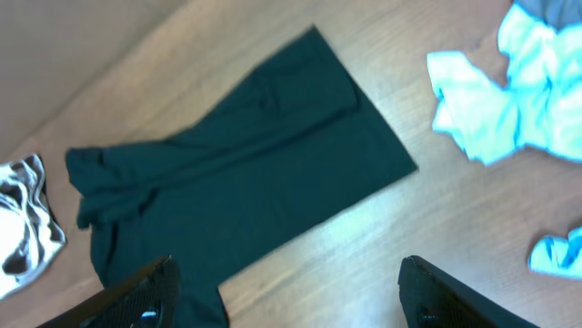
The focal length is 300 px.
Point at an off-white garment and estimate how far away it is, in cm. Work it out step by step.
Pixel: (31, 233)
Opposite edges: (32, 154), (32, 281)
Span in the image = 281 - 154 = 127 px
True span: about 28.1 cm
Distance = focal length * true span / span in the image = 300 * 28.1 / 127 = 66.4 cm
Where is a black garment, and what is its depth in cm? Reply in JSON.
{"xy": [203, 196], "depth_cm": 53.0}
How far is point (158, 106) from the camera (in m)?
0.581
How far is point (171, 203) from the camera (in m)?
0.552
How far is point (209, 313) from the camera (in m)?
0.511
